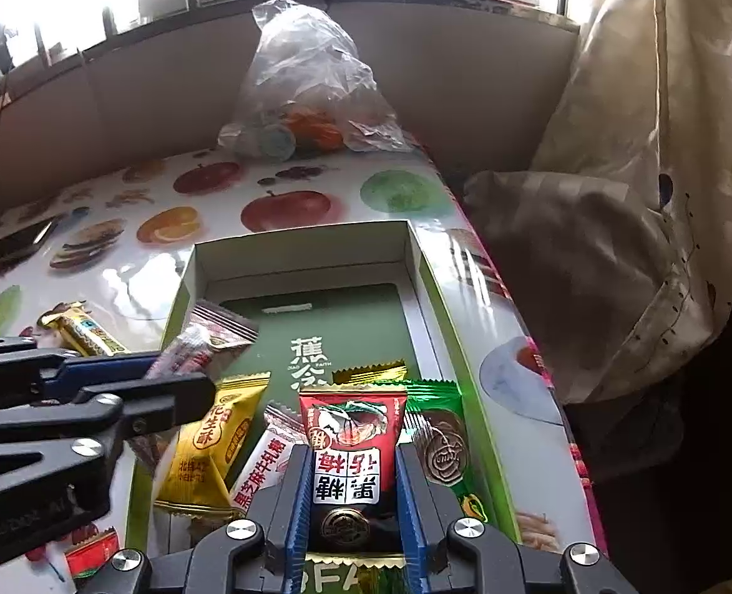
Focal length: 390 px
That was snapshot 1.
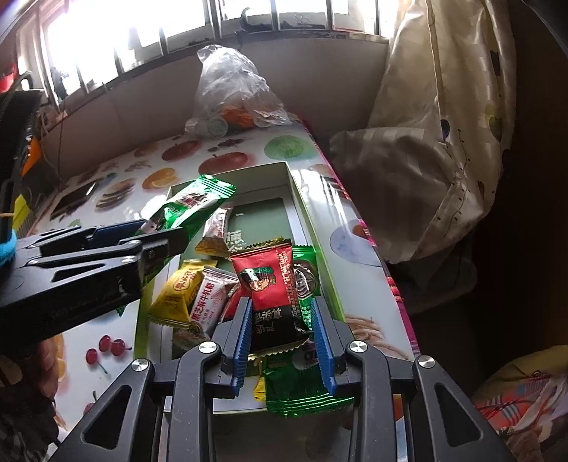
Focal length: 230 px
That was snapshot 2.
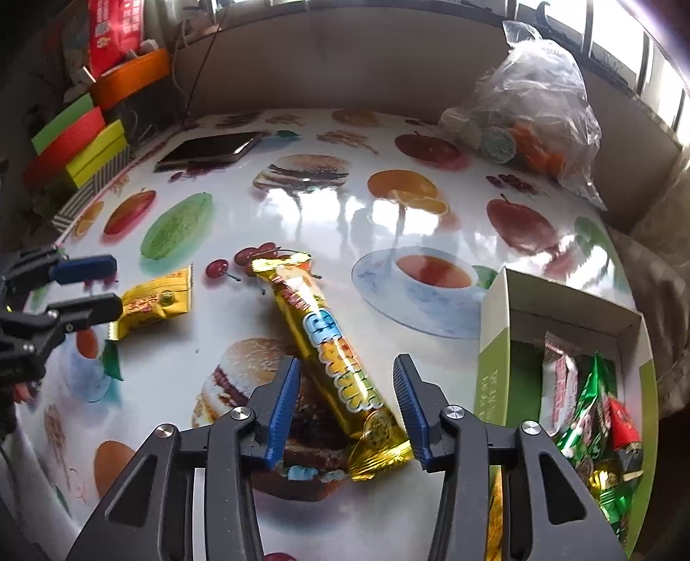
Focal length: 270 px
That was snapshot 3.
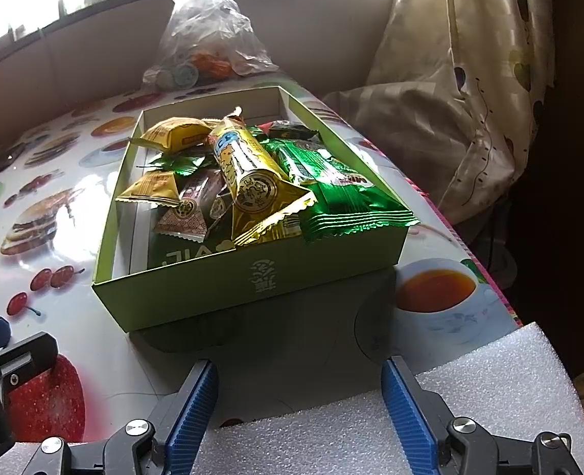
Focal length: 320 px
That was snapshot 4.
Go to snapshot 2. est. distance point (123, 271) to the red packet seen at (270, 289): 7 centimeters
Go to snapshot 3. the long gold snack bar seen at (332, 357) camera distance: 12 centimeters
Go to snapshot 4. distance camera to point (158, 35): 50 centimeters
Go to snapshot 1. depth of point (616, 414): 46 centimeters
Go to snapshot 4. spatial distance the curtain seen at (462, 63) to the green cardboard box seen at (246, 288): 54 centimeters
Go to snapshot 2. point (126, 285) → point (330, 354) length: 9 centimeters
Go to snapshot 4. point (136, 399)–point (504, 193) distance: 59 centimeters
